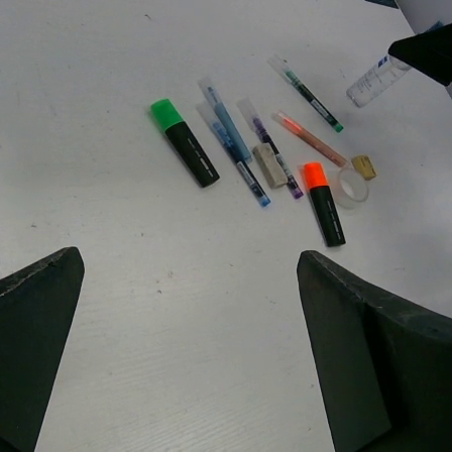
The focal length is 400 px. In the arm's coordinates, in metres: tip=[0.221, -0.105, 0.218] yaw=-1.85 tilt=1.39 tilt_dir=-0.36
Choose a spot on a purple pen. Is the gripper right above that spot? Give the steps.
Purple pen: pixel (246, 108)
Going straight down, the gripper lands at: (86, 343)
Error right in the picture ≈ 0.152 m
Error up in the picture ≈ 0.293 m
Picture right, in the arm's axes = (cos(yaw), sin(yaw)) = (cos(-1.85), sin(-1.85)) = (-0.276, -0.961)
Picture up, in the arm's axes = (-sin(yaw), cos(yaw)) = (0.961, -0.276)
Move = error right · picture right + error up · picture up = 0.152 · (-0.276, -0.961) + 0.293 · (0.961, -0.276) = (0.240, -0.227) m
Target = tip + move = (0.221, -0.105) + (0.240, -0.227) = (0.461, -0.332) m
Distance to move = √(0.240² + (-0.227)²) = 0.330 m
Lined up (within 0.02 m)? 0.330 ≥ 0.02, so no
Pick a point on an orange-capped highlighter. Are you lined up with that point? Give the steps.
Orange-capped highlighter: pixel (323, 202)
Going straight down, the gripper lands at: (86, 343)
Error right in the picture ≈ 0.248 m
Error up in the picture ≈ 0.179 m
Picture right, in the arm's axes = (cos(yaw), sin(yaw)) = (cos(-1.85), sin(-1.85)) = (-0.276, -0.961)
Picture up, in the arm's axes = (-sin(yaw), cos(yaw)) = (0.961, -0.276)
Move = error right · picture right + error up · picture up = 0.248 · (-0.276, -0.961) + 0.179 · (0.961, -0.276) = (0.104, -0.288) m
Target = tip + move = (0.221, -0.105) + (0.104, -0.288) = (0.325, -0.393) m
Distance to move = √(0.104² + (-0.288)²) = 0.306 m
Lined up (within 0.02 m)? 0.306 ≥ 0.02, so no
